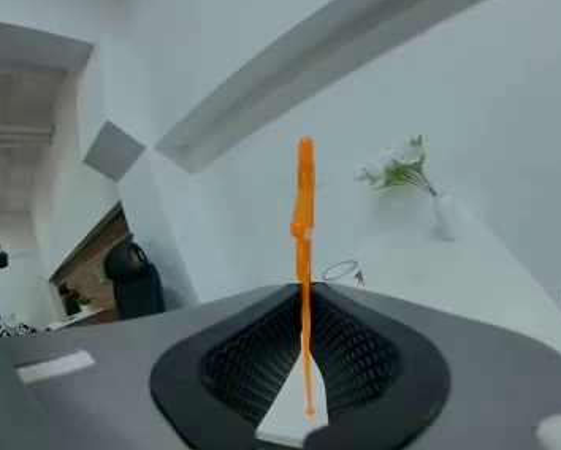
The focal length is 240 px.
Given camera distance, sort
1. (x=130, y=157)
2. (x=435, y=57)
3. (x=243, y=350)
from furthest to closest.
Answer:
(x=130, y=157)
(x=435, y=57)
(x=243, y=350)

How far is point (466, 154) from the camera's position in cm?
53.8

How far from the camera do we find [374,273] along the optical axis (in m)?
0.62

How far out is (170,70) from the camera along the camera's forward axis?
2.731ft

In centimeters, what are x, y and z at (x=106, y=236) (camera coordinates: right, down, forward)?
(-153.0, 16.6, 193.9)

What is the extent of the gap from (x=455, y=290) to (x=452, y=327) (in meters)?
0.41

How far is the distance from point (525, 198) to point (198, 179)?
125.2cm

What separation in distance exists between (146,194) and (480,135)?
1.29 m

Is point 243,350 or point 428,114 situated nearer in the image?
point 243,350

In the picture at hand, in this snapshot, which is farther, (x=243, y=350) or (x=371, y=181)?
(x=371, y=181)

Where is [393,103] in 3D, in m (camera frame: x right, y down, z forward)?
(0.340, -0.353, 0.603)

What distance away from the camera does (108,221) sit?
168.9cm

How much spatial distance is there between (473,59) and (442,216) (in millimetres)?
470

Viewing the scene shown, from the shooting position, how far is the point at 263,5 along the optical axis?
56.1cm

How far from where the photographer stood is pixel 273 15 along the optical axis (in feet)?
1.82

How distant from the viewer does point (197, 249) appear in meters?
1.03

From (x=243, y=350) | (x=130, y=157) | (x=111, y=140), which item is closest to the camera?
(x=243, y=350)

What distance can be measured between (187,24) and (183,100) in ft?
1.10

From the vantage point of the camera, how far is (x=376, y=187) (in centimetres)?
69.8

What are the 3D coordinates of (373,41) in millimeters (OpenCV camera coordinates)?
(289, -566, 573)

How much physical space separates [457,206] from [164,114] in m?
1.11

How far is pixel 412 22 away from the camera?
49.3 centimetres

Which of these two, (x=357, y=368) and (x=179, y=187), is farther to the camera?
(x=179, y=187)
